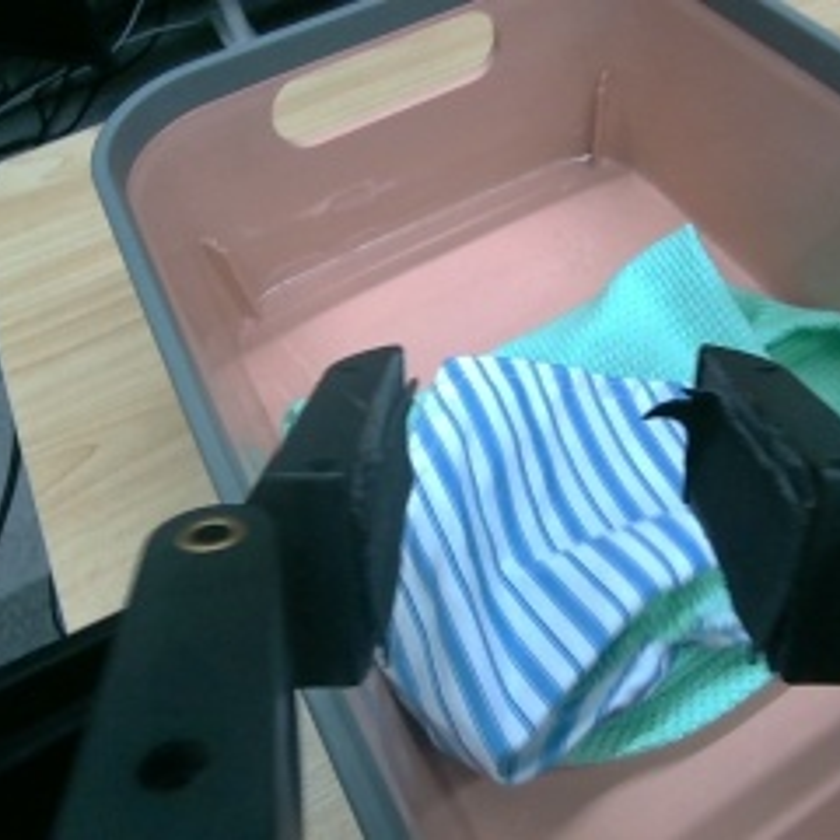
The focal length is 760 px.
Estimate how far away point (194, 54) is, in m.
1.541
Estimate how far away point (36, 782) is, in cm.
6.3
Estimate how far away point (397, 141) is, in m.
0.272
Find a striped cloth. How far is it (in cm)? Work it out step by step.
Pixel: (554, 544)
Edges: (488, 357), (587, 733)
Size in pixels = √((587 − 488)² + (733 − 357)²) = 389 px
Real size ≈ 10.2 cm
Depth = focal length × real size ÷ size in pixels = 760 × 10.2 ÷ 389 = 19.9 cm
